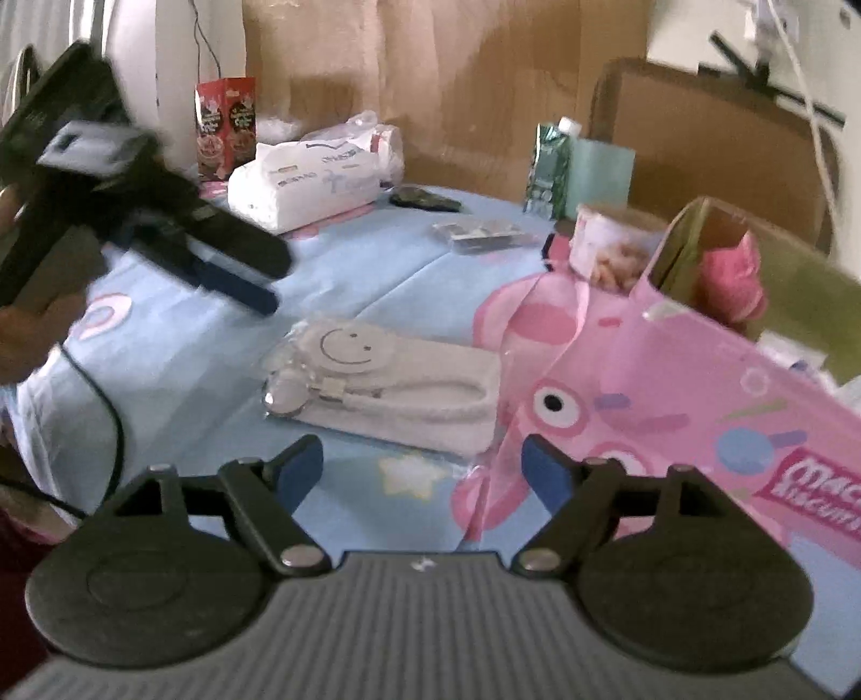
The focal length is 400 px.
Q: Estimate the distance from the camera to the white tissue pack @ x=307, y=183. (in cm)
A: 32.1 cm.
Q: Okay, the green carton @ x=549, y=162 versus the white smiley-face cloth @ x=393, y=388: which one's closer to the camera?
A: The white smiley-face cloth.
Q: Looking at this picture, how long is the white smiley-face cloth @ x=393, y=388 (cm)?
A: 10.7 cm.
Q: Depth to the blue tablecloth @ x=178, y=377, please. (in cm)
A: 16.9 cm.
Q: How far into the scene is the small silver packet @ x=479, y=232, counting from the camera (cm)?
A: 33.9 cm.
